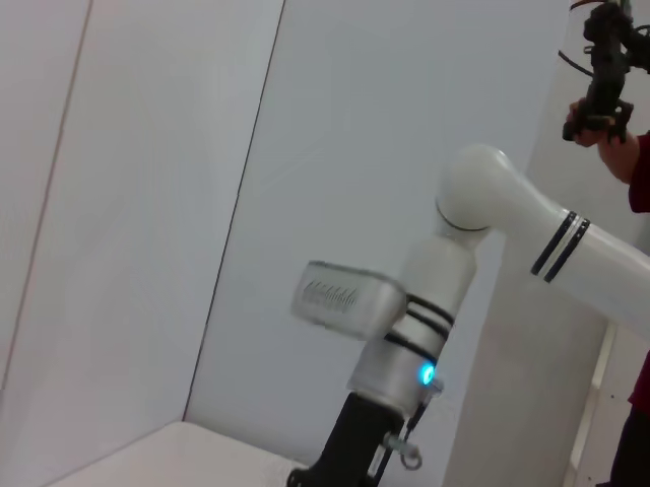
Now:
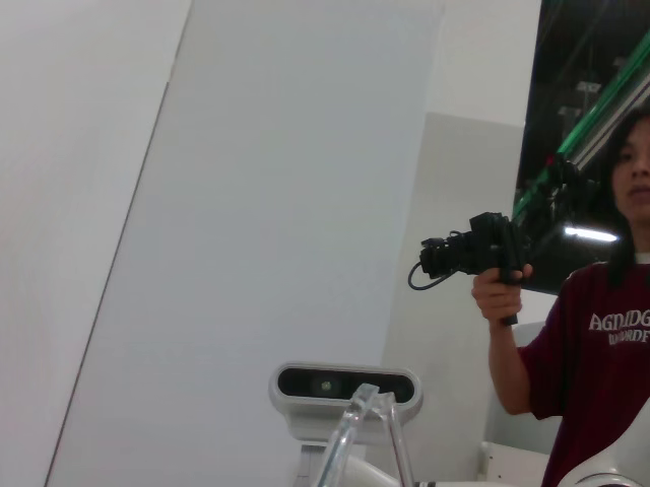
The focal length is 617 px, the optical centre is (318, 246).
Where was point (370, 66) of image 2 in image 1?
out of view
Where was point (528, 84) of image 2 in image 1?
out of view
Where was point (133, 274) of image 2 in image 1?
[279, 111]
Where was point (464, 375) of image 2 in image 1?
[611, 214]
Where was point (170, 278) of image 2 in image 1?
[312, 115]
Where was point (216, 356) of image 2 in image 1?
[356, 191]
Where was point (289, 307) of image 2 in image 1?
[428, 145]
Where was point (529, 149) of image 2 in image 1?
out of view
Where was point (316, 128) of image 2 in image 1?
out of view
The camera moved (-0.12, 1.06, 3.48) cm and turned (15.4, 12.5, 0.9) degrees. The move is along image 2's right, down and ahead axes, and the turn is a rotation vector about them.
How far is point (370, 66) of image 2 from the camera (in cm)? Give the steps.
Match in image 1: out of view, so can't triangulate
Depth ≈ 98.4 cm
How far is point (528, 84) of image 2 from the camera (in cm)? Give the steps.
Match in image 1: out of view, so can't triangulate
Depth ≈ 217.4 cm
